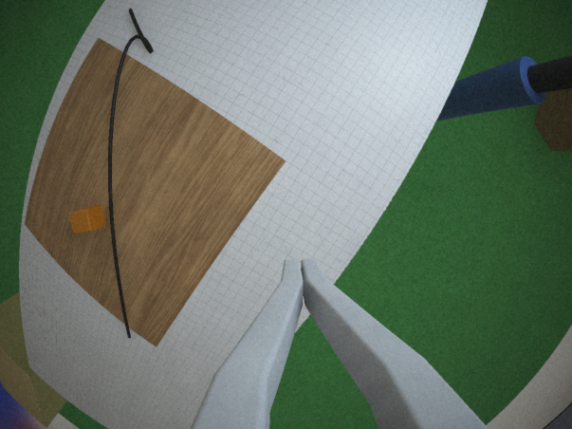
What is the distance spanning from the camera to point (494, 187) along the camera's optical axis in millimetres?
1228

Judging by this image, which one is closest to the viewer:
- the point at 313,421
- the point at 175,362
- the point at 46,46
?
the point at 175,362

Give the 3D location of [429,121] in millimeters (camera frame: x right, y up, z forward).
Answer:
(194, 125, 291)

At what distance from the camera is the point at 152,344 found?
36.2cm

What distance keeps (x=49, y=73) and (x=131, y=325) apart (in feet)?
6.234

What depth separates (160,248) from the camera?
0.323 meters

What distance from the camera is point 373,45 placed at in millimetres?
269

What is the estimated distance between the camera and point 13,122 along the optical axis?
1.066m

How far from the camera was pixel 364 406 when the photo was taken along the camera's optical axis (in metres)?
1.599

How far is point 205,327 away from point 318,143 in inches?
12.24

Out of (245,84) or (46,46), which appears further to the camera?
(46,46)

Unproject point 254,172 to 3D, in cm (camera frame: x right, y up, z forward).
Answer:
(-3.8, 5.1, 30.4)

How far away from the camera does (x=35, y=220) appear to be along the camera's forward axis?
0.312 m

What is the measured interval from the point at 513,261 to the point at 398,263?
42.15 inches

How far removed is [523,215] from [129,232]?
215.1 cm

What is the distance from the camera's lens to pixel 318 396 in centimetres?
154.5

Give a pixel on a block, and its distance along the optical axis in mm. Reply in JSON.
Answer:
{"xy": [87, 219], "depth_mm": 274}

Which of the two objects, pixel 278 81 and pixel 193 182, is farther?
pixel 193 182
